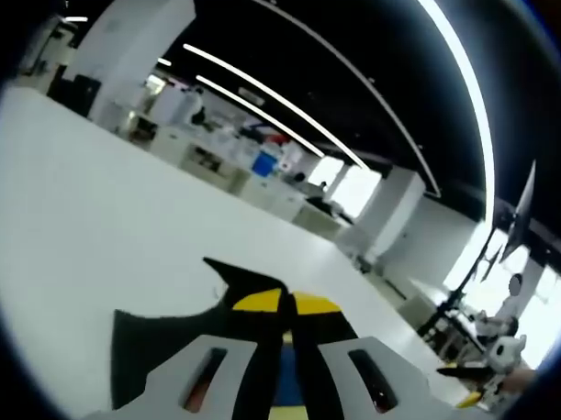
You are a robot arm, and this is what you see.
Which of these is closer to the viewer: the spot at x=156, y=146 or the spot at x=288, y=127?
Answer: spot at x=156, y=146
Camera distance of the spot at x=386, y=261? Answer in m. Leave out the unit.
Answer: 4.27
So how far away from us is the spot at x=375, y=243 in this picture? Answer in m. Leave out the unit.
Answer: 3.81
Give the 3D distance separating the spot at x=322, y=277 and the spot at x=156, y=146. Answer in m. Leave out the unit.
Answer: 2.01
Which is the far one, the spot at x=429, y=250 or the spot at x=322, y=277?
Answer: spot at x=429, y=250
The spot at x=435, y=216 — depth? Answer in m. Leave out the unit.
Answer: 3.69
